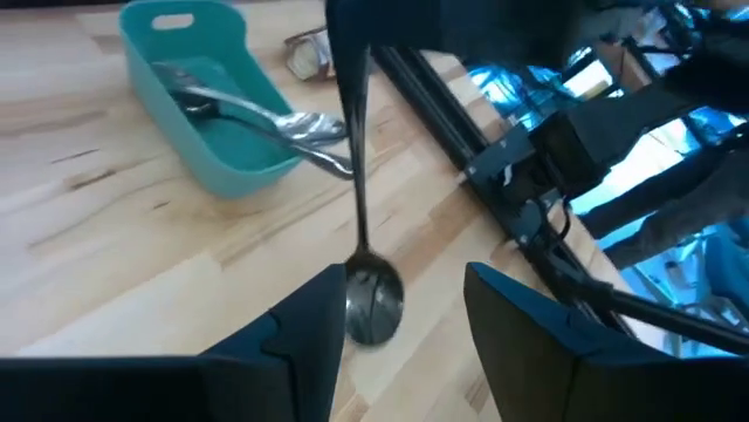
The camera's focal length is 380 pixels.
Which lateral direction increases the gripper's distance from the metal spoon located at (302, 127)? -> Right.
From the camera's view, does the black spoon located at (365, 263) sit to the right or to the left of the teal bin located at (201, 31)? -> Right.
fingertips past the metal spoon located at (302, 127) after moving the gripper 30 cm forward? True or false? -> True.
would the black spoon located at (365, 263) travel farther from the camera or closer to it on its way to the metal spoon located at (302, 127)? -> Farther.
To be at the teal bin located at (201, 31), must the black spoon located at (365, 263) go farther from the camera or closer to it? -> Farther.
